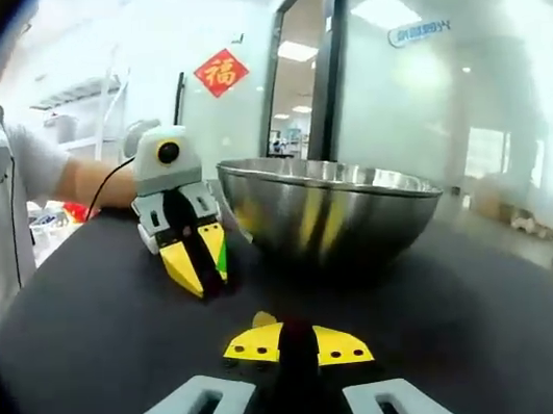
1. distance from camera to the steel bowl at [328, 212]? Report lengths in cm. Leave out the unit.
11.2
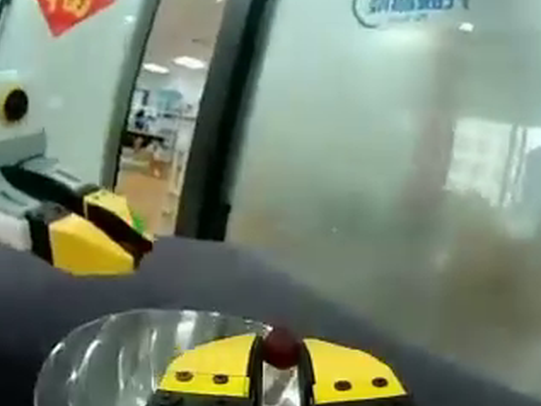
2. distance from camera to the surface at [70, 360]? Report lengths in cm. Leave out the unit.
17.8
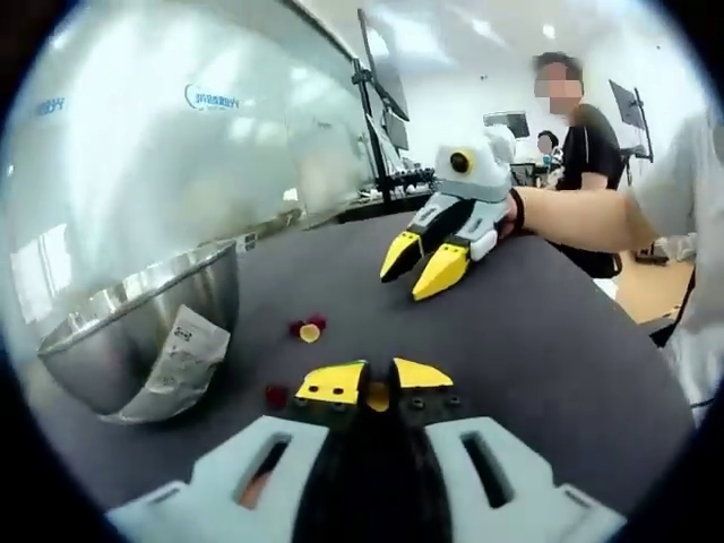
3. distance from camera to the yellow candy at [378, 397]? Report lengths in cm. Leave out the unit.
10.3
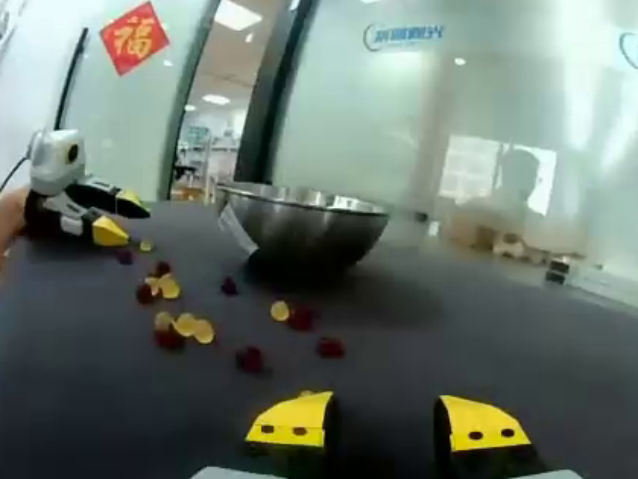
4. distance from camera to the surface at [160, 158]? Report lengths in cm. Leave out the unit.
166.8
